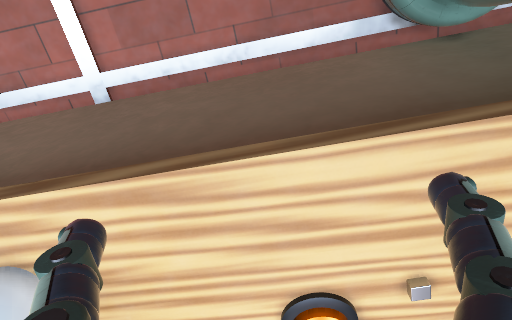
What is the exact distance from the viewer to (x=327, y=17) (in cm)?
123.4

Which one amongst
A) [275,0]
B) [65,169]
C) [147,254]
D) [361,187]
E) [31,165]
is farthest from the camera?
[275,0]

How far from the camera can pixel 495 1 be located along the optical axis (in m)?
0.81

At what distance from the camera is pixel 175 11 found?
48.76 inches

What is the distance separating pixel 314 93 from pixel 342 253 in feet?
1.50

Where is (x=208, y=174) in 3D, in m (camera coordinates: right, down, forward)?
(-0.074, 0.022, 0.515)

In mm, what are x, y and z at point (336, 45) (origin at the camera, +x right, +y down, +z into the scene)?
(310, -440, 1278)

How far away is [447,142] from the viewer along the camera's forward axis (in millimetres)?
480

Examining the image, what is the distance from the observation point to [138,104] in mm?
1176

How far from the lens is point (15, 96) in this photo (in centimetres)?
138.7

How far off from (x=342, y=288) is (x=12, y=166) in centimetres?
84.2

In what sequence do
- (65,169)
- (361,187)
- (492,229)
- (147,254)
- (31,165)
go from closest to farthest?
(492,229) → (361,187) → (147,254) → (65,169) → (31,165)

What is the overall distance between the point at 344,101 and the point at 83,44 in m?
1.05

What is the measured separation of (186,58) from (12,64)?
0.71m

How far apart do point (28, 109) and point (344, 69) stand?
4.323 ft

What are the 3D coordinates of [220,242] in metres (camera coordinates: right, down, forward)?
(-0.062, 0.143, 0.577)

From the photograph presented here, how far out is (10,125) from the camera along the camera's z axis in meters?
1.29

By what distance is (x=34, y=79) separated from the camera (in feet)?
4.50

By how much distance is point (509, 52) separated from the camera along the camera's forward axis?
867 millimetres

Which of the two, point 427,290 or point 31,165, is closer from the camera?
point 427,290

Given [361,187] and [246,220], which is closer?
[361,187]

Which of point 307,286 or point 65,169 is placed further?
point 65,169

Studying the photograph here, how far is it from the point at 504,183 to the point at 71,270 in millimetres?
607
